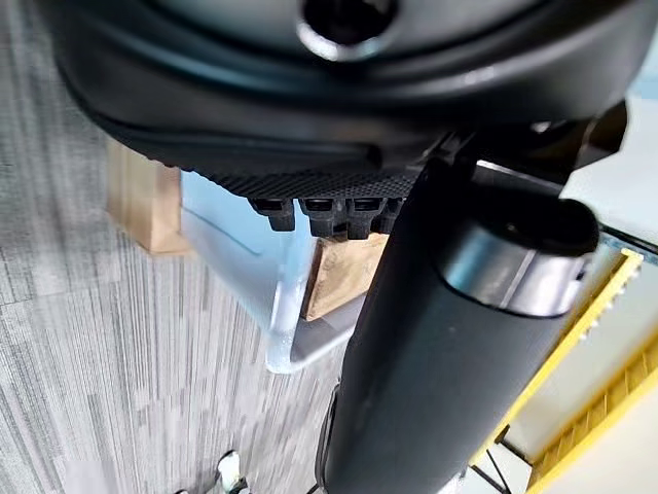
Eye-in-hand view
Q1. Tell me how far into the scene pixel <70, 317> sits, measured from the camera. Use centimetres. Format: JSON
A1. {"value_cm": 62.8}

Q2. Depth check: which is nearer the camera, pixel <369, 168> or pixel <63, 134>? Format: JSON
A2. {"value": "pixel <369, 168>"}

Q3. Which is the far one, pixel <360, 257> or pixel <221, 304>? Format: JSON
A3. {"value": "pixel <221, 304>"}

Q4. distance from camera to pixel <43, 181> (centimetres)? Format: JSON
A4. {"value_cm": 49.1}

